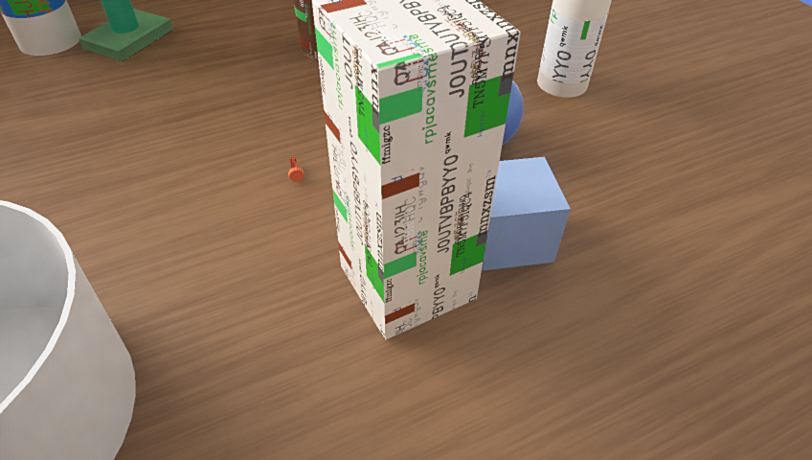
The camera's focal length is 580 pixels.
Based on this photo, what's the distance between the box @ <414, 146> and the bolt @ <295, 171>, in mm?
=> approximately 214 mm
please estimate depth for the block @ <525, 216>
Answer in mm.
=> approximately 370 mm
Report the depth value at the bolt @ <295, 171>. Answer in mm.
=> approximately 457 mm
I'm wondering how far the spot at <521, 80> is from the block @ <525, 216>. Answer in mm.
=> approximately 245 mm
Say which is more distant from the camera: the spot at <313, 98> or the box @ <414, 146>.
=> the spot at <313, 98>
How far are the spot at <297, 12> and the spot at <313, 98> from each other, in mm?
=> approximately 90 mm
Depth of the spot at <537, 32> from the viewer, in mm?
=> approximately 636 mm
